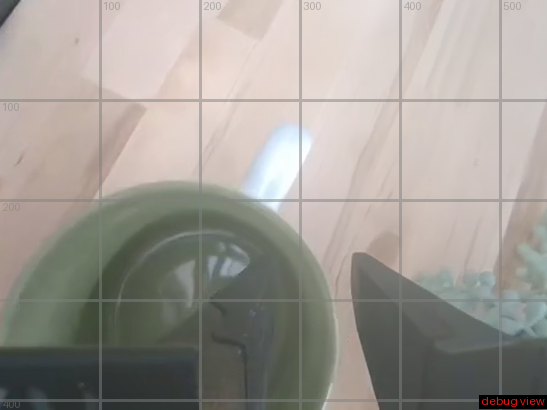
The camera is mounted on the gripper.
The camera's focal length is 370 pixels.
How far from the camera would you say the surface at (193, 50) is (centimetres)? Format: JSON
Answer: {"result_cm": 21.6}
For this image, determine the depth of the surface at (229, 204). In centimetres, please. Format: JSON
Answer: {"result_cm": 12.0}
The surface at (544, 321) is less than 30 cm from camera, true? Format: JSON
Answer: {"result": true}
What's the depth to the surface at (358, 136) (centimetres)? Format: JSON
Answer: {"result_cm": 21.7}
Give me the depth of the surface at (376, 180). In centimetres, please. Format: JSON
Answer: {"result_cm": 21.3}
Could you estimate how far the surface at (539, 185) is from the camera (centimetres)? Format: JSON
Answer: {"result_cm": 22.4}
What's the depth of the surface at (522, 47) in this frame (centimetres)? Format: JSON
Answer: {"result_cm": 24.2}
